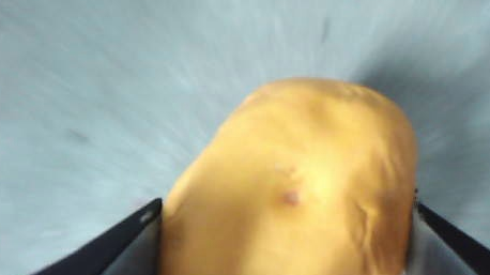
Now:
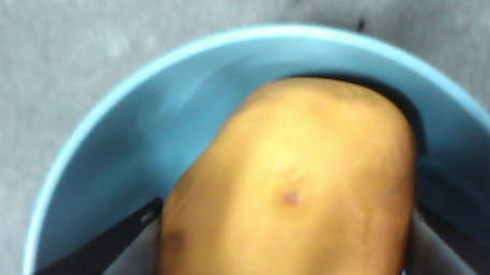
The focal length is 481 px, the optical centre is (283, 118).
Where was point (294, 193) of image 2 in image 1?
moved
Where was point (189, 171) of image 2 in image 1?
moved
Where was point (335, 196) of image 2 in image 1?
moved
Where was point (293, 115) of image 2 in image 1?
moved
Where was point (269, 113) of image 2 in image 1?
moved
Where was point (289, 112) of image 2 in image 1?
moved
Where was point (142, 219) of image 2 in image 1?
on the gripper
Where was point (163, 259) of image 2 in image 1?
on the gripper
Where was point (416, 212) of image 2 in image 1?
on the gripper
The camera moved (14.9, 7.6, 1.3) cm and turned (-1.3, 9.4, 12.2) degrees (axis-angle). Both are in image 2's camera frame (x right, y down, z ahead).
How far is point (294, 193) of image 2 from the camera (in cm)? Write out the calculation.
Match in image 1: it moved, so can't triangulate
Estimated depth ≈ 10.1 cm
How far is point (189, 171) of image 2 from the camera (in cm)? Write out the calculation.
Match in image 1: it moved, so can't triangulate
Estimated depth ≈ 11.9 cm
